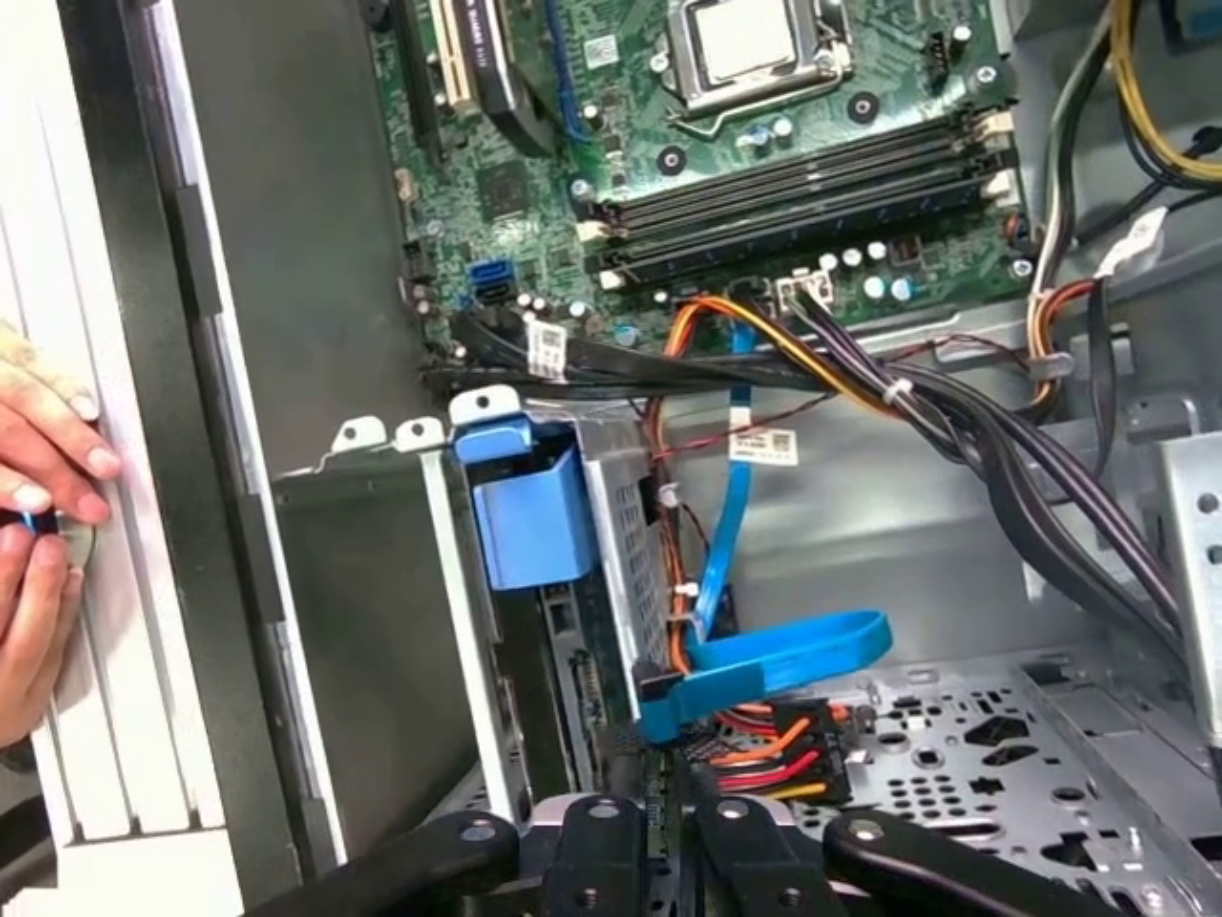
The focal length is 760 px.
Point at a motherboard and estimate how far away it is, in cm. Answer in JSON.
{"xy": [608, 161], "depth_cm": 31.1}
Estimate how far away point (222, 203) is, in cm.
18.9
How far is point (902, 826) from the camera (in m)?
0.11
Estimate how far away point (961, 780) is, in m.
0.23
